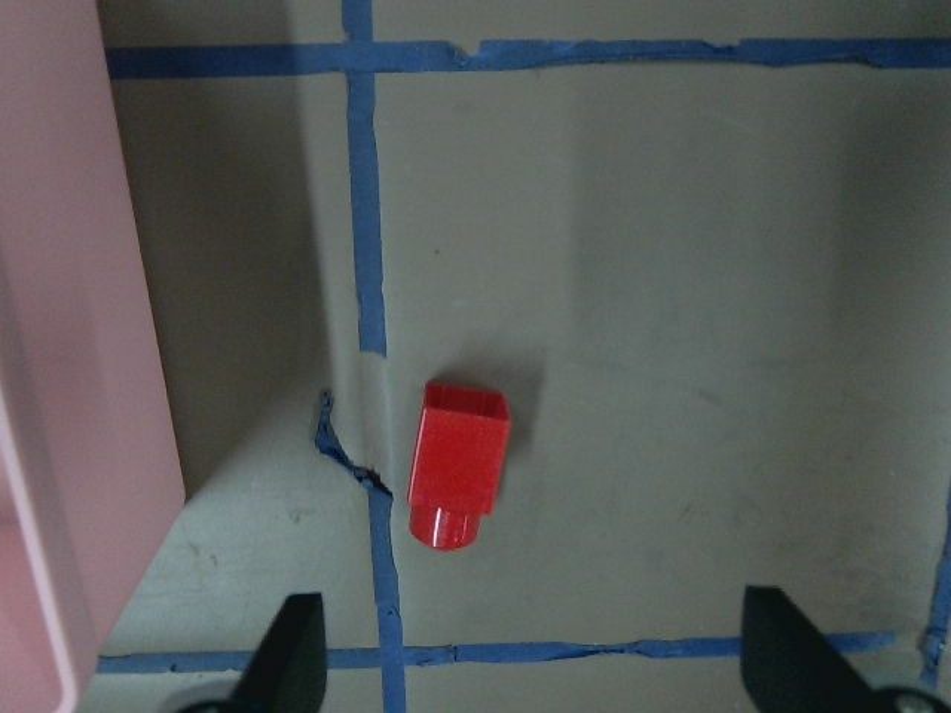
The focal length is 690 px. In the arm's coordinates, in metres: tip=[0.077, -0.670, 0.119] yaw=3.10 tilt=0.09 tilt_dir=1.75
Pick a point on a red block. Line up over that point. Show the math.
Red block: pixel (467, 422)
Going straight down, the gripper lands at: (507, 472)
Gap right in the image ≈ -0.014 m
Gap up in the image ≈ 0.019 m
Image right, in the arm's axes = (cos(yaw), sin(yaw)) = (cos(3.10), sin(3.10)) = (-0.999, 0.042)
Image up, in the arm's axes = (-sin(yaw), cos(yaw)) = (-0.042, -0.999)
Move = gap right × image right + gap up × image up = -0.014 × (-0.999, 0.042) + 0.019 × (-0.042, -0.999) = (0.013, -0.020) m
Target = tip + move = (0.077, -0.670) + (0.013, -0.020) = (0.090, -0.690) m
Distance to move = √(0.013² + (-0.020)²) = 0.024 m
Lined up before moving (within 0.02 m)? 0.024 ≥ 0.02, so no
